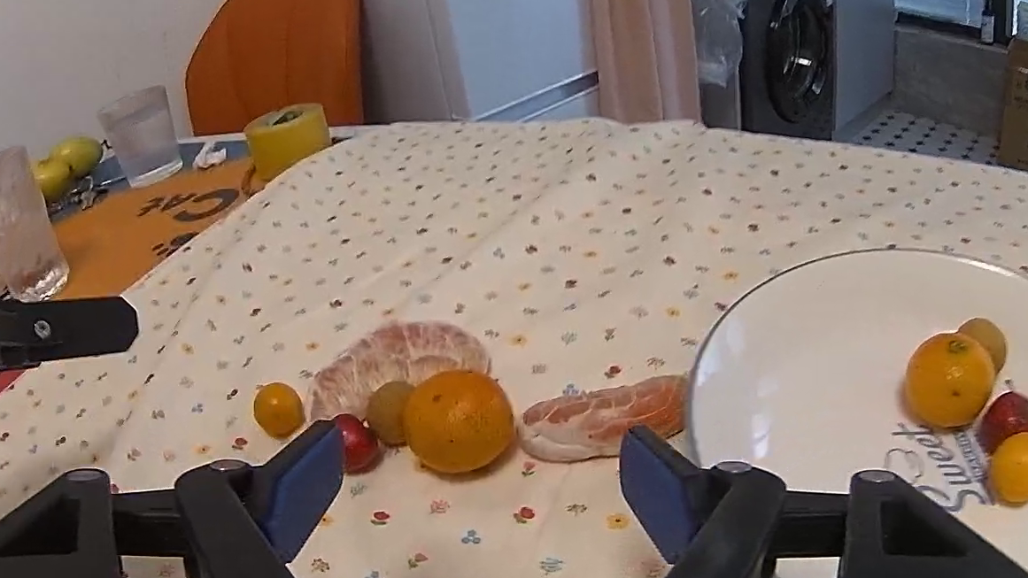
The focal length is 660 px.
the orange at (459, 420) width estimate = 1.7 inches
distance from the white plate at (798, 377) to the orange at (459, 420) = 5.5 inches
